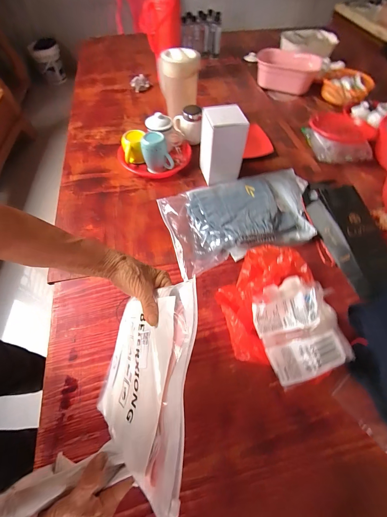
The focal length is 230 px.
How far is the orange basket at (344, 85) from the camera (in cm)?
114.0
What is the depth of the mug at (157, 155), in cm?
78.9
